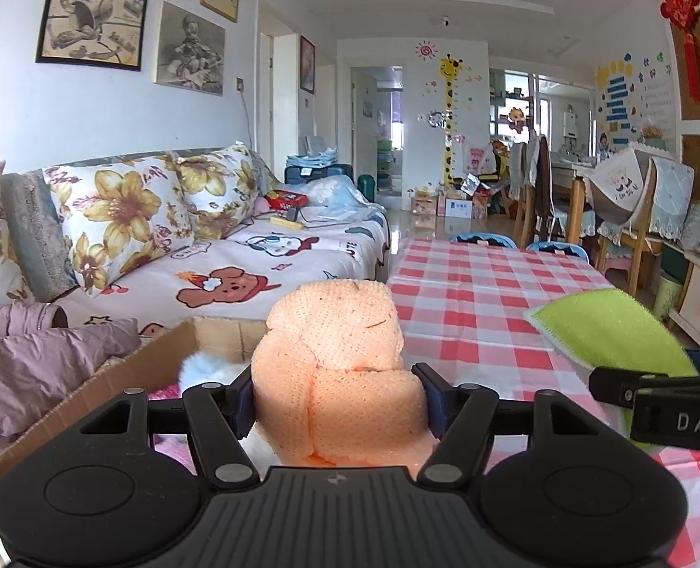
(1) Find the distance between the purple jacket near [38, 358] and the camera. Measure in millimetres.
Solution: 309 mm
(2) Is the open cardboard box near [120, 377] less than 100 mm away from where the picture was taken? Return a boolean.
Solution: False
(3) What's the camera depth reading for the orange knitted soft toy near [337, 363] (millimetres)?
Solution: 101 mm
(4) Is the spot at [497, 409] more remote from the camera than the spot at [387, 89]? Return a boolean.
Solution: False
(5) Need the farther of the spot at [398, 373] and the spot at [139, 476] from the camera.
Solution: The spot at [398, 373]
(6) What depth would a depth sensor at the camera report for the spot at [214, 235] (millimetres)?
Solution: 1229 mm
